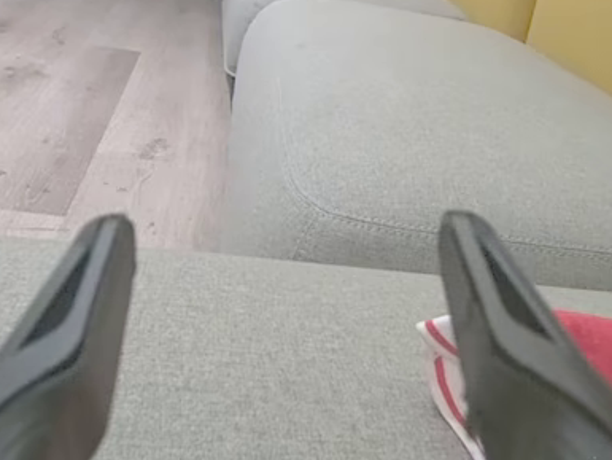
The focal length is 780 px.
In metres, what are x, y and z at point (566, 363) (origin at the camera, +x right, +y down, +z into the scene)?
(0.026, 0.013, 0.080)

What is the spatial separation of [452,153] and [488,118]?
0.143 m

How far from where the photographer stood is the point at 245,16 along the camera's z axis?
1815 millimetres

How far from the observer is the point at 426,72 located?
3.332 feet

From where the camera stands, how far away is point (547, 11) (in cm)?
157.1

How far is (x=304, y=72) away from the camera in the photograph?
0.967 metres

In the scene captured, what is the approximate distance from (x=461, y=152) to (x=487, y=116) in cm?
12.7

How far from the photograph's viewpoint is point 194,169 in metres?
1.534

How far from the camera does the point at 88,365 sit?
0.269ft

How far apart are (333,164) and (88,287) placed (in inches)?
23.87

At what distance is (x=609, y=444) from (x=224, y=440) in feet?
0.750

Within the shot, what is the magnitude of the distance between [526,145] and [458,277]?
0.698 meters

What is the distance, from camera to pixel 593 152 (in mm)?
797

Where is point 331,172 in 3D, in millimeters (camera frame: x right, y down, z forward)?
(22, -51, 675)

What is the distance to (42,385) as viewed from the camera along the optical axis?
0.077 meters

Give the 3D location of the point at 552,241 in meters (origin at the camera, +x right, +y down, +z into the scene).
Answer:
(0.200, 0.008, 0.642)

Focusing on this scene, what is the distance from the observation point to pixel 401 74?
967 mm
